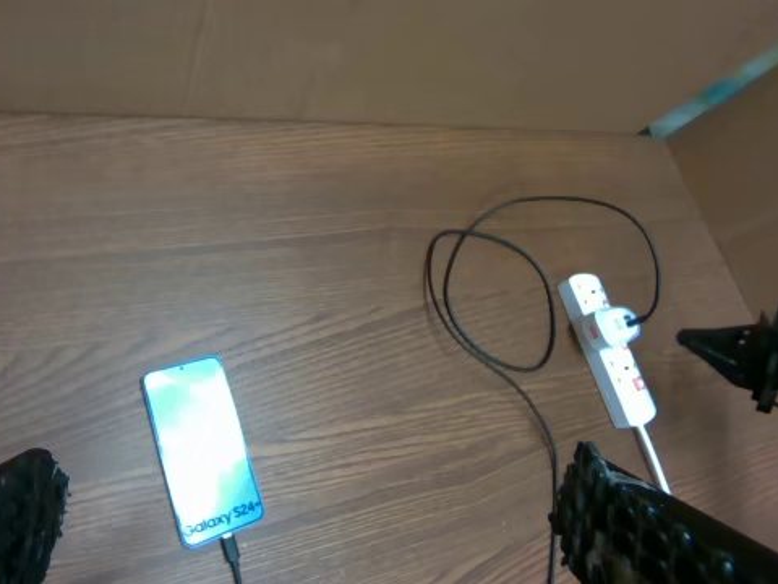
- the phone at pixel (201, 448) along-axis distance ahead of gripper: 29.8 centimetres
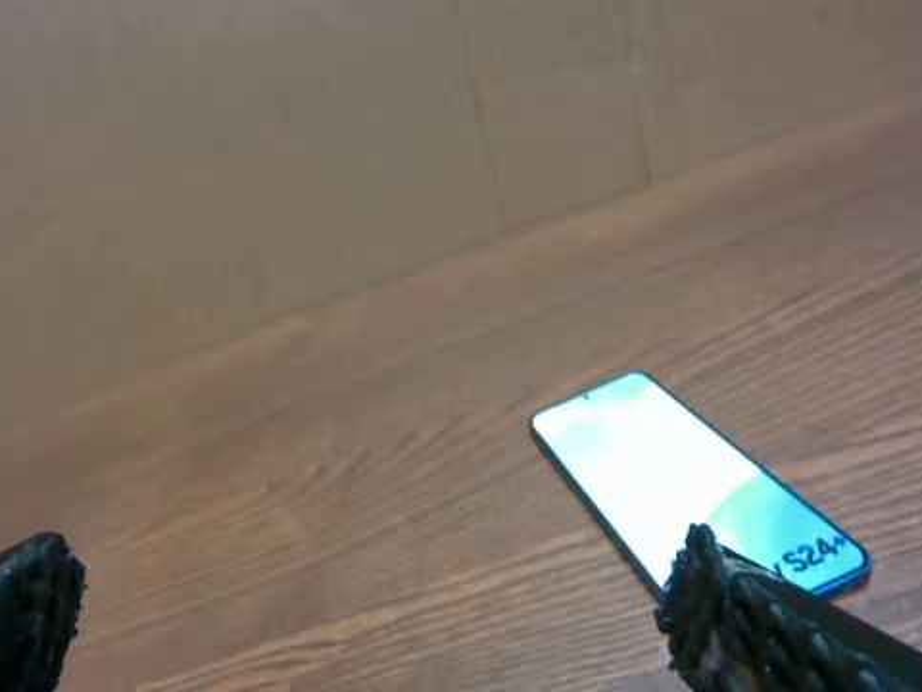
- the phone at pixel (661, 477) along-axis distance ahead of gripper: 17.0 centimetres
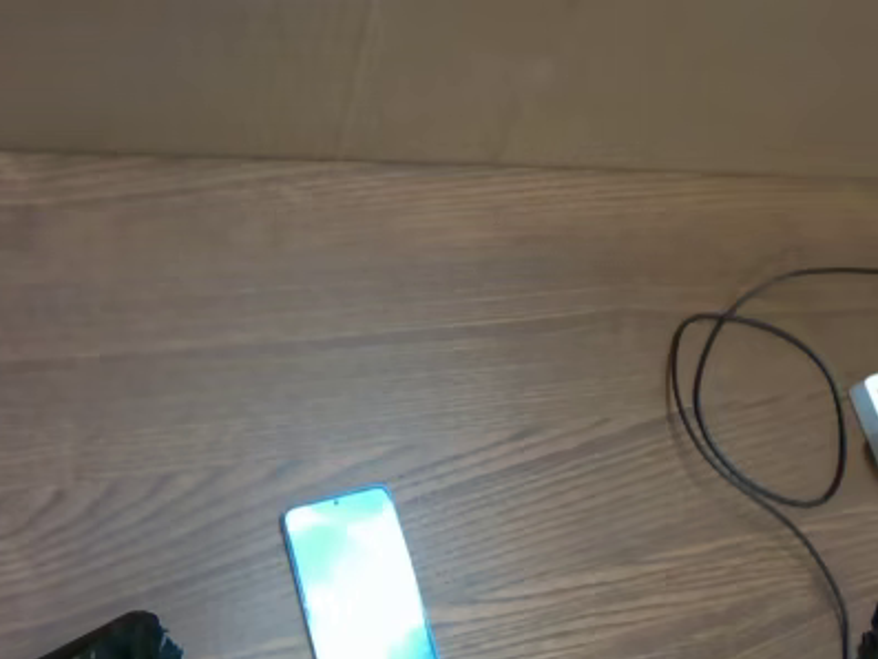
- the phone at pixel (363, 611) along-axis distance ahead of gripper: 29.8 centimetres
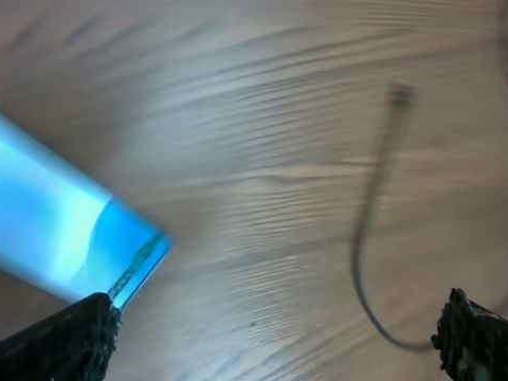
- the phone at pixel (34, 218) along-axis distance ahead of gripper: 12.5 centimetres
